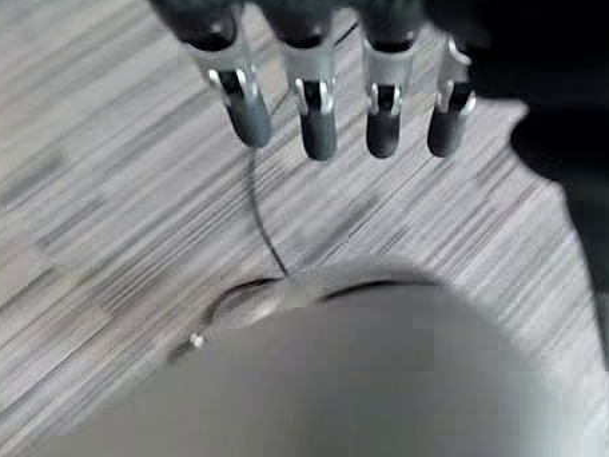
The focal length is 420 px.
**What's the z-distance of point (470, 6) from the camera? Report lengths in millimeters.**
Estimated at 69 mm.

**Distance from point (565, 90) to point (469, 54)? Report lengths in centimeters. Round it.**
Roughly 2 cm.

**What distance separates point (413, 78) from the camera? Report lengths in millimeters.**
The depth is 639 mm.

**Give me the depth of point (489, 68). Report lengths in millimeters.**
Looks like 76 mm.

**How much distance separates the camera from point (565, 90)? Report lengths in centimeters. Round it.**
8 cm.

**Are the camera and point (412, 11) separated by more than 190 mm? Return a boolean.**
False

